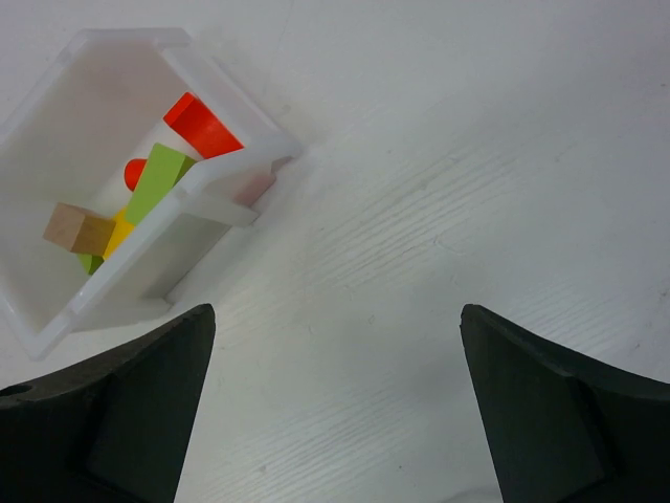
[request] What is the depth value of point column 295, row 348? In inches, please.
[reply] 10.2 in
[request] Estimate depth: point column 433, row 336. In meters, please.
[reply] 0.237 m
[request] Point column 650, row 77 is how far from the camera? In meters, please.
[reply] 0.216 m
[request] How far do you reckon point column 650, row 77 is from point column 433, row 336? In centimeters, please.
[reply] 18.1 cm
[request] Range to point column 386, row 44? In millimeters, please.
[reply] 253 mm
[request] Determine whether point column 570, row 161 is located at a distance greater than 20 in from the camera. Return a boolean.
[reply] false
